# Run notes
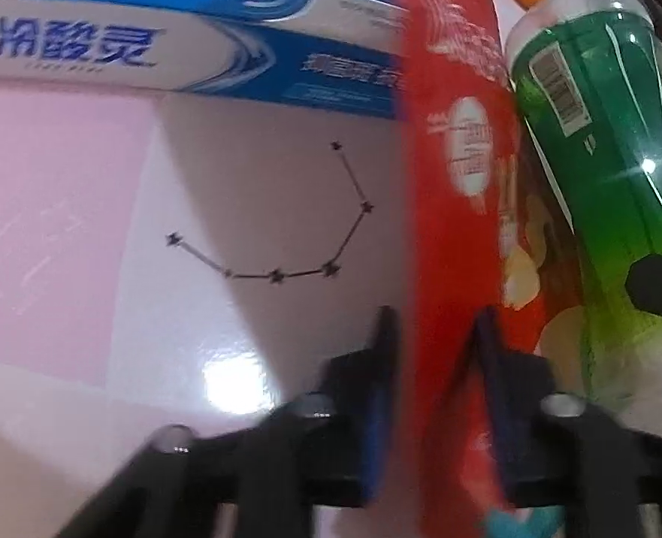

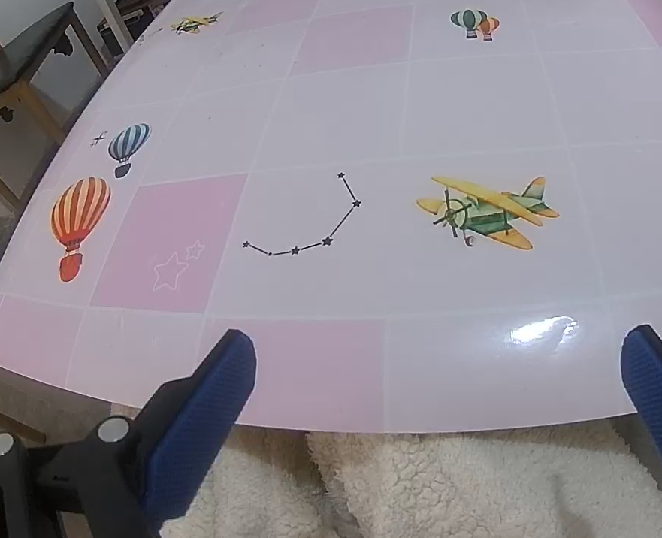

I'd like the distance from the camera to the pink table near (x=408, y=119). About 0.269 meters
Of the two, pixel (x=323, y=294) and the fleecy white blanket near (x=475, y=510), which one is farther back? Pixel (x=323, y=294)
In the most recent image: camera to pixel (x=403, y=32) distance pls About 0.328 meters
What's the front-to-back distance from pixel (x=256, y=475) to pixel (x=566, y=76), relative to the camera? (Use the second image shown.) About 0.034 meters
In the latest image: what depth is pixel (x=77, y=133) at About 0.387 meters
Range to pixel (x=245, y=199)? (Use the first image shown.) About 0.138 meters
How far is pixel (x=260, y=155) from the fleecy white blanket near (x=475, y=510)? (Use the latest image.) About 0.233 meters
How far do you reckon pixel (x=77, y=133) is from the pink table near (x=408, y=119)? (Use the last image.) About 0.323 meters
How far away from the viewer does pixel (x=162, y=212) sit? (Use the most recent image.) About 0.286 meters
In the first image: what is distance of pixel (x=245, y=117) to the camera About 0.148 meters
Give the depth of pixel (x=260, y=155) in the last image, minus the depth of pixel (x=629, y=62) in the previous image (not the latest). 0.165 meters
